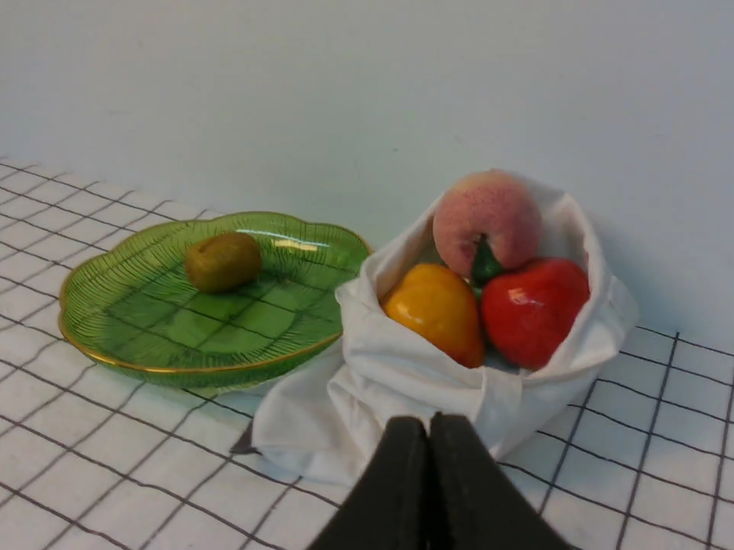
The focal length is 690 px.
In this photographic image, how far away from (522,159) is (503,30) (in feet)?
0.340

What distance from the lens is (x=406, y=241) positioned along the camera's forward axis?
1.651ft

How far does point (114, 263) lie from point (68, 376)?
12.2cm

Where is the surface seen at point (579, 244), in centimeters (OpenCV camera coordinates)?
(15.8, -2.3, 50.8)

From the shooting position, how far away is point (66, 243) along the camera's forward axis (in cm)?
72.9

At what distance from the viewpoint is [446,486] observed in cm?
9.0

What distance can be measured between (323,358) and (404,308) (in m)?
0.073

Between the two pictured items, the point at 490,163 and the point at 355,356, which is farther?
the point at 490,163

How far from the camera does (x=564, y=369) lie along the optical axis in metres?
0.436

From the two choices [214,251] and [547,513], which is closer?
[547,513]

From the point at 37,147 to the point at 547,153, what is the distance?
62.1 centimetres

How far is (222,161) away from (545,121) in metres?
0.345

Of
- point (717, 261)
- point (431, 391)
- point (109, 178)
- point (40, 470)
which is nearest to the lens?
point (431, 391)

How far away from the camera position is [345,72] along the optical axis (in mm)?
604

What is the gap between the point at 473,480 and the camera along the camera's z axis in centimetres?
9.0

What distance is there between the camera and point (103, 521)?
1.393ft

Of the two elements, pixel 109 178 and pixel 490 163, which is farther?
pixel 109 178

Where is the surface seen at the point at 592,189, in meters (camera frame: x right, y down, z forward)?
(0.182, -0.070, 0.554)

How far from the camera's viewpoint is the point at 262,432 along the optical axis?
1.456 ft

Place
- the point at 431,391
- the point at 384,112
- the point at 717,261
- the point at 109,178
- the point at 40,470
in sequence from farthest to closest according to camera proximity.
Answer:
1. the point at 109,178
2. the point at 384,112
3. the point at 717,261
4. the point at 40,470
5. the point at 431,391

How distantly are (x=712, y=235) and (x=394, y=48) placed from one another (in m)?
0.292

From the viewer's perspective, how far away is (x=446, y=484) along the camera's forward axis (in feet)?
0.299

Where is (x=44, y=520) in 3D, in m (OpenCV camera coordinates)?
(-0.193, 0.148, 0.427)
